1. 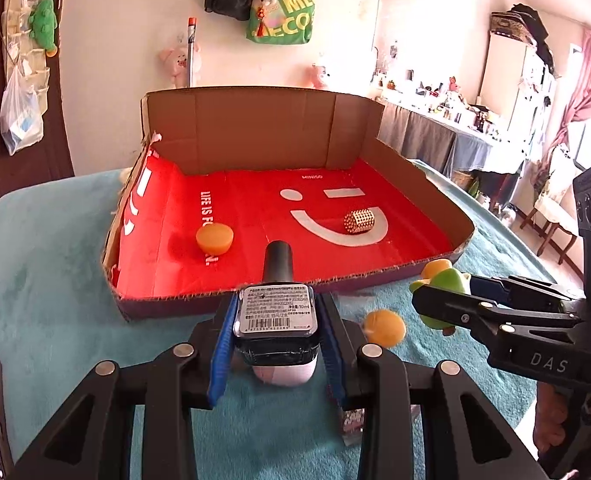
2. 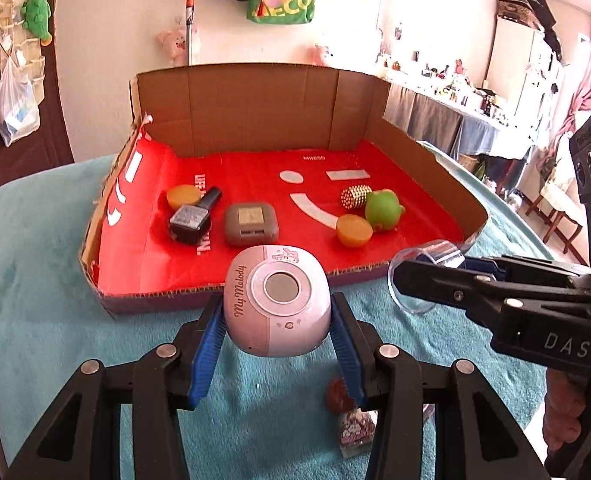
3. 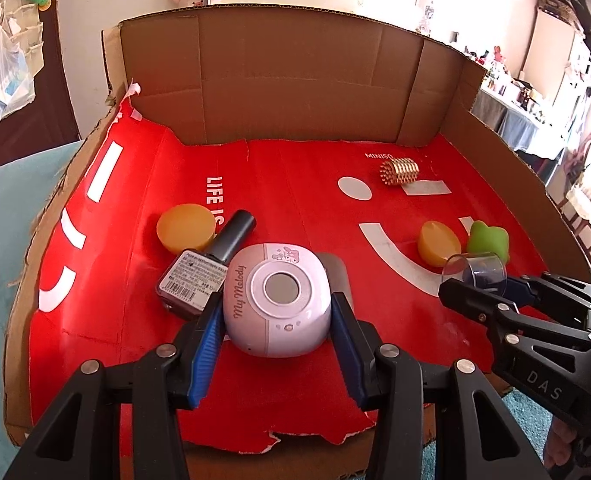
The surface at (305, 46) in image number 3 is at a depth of 18.7 centimetres.
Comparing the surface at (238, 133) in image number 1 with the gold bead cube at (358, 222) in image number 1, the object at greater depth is the surface at (238, 133) in image number 1.
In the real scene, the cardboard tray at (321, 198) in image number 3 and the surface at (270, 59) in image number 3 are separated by 13.0 centimetres, point to point.
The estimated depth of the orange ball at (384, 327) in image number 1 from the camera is 20.4 centimetres.
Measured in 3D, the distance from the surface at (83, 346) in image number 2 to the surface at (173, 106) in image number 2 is 30.5 centimetres.
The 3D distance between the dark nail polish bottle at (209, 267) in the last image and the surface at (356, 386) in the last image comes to 9.4 centimetres.
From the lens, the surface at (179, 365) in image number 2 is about 7.1 centimetres away.
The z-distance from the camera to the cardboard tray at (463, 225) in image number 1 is 26.9 centimetres.
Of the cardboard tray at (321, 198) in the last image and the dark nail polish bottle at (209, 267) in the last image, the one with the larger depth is the cardboard tray.
